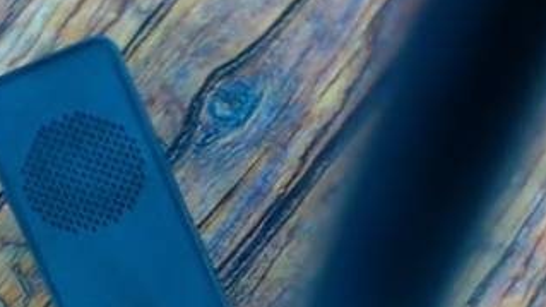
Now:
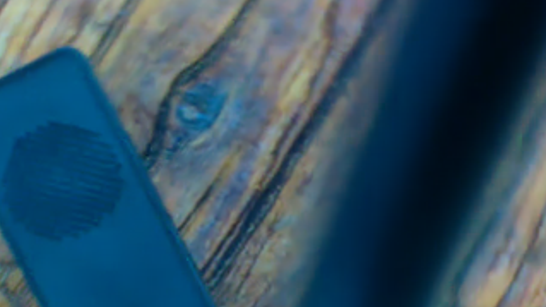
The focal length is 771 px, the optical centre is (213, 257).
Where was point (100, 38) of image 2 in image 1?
[139, 25]
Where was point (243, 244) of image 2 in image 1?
[262, 247]
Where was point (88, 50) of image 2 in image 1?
[124, 37]
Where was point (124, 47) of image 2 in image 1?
[162, 36]
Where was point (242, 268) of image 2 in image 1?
[258, 270]
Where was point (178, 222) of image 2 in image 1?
[199, 218]
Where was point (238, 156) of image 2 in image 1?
[266, 158]
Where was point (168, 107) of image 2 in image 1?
[201, 101]
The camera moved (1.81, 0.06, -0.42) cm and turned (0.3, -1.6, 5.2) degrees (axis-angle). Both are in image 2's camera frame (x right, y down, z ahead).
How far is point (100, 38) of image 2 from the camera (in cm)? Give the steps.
Same point in image 1: (139, 25)
Lens distortion: small
With the camera's turn undone = (139, 25) rotated by (-0.3, 1.6, -5.2) degrees = (140, 37)
Shift in x = 140 − 100 = 40 px
Pixels from centre = 140 − 213 = -73 px
Depth = (focal length × move right − pixels from centre × move ahead) ÷ shift = (771 × 1.81 − (-73) × (-0.42)) ÷ 40 = (1395.51 − 30.66) ÷ 40 = 1364.85 ÷ 40 = 34.1 cm
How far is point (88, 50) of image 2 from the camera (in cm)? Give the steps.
Same point in image 1: (124, 37)
Lens distortion: small
With the camera's turn undone = (124, 37) rotated by (-0.3, 1.6, -5.2) degrees = (127, 50)
Shift in x = 127 − 88 = 39 px
Pixels from centre = 127 − 213 = -86 px
Depth = (focal length × move right − pixels from centre × move ahead) ÷ shift = (771 × 1.81 − (-86) × (-0.42)) ÷ 39 = (1395.51 − 36.12) ÷ 39 = 1359.39 ÷ 39 = 34.9 cm
